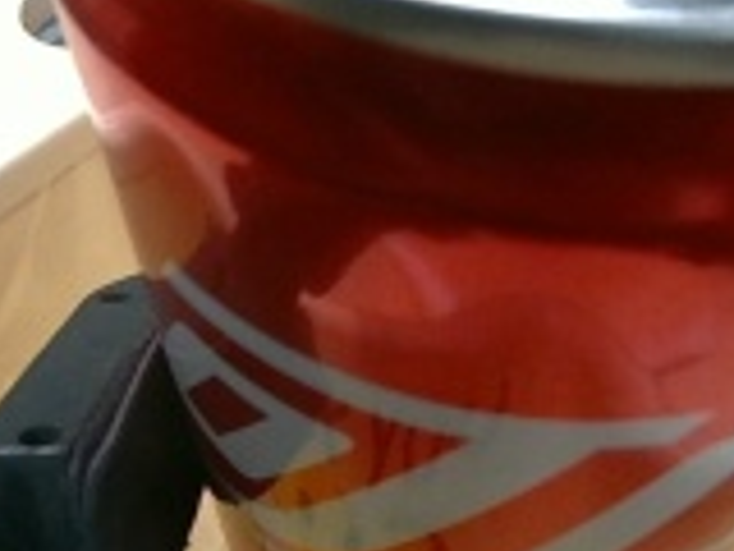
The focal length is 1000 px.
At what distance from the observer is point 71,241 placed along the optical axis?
176mm

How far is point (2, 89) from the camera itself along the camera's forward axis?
379 millimetres

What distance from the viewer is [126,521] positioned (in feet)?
0.26

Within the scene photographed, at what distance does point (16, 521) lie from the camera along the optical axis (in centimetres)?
7.2
